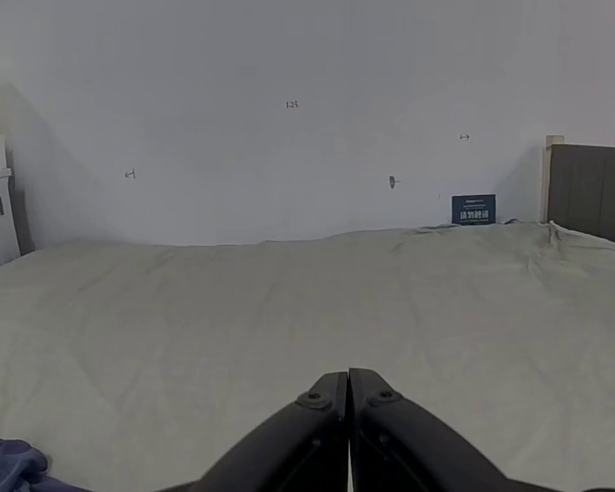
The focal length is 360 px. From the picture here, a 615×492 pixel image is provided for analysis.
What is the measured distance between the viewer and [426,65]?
3.579ft

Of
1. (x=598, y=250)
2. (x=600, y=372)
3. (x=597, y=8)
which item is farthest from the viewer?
(x=597, y=8)

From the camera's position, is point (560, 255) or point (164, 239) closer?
point (560, 255)

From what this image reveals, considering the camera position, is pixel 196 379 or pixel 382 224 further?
pixel 382 224

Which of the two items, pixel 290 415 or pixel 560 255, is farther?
pixel 560 255

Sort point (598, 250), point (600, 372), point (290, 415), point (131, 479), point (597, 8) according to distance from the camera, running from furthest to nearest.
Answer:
1. point (597, 8)
2. point (598, 250)
3. point (600, 372)
4. point (131, 479)
5. point (290, 415)

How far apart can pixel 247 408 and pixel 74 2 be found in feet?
5.413

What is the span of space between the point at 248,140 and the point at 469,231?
812 mm

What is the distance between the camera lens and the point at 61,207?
4.354 feet

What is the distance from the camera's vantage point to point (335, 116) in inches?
45.90

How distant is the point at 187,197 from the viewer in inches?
50.28

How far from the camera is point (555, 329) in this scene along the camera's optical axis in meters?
0.500

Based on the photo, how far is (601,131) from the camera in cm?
108.5

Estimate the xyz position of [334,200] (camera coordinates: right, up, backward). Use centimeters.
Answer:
(9.2, 15.7, -124.5)

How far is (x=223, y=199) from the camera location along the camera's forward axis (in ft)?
4.166

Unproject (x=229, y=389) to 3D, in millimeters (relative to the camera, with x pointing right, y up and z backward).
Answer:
(-114, -202, -479)

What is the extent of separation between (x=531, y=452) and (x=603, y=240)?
2.330 feet

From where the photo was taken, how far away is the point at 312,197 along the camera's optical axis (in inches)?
49.11

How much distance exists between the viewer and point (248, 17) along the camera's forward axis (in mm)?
1087

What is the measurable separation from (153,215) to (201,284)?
58.7 centimetres

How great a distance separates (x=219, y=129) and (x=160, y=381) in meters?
0.937

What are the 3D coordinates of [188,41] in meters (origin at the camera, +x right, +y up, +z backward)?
(-0.451, 0.721, -1.122)

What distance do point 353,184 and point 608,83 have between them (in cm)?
118.6
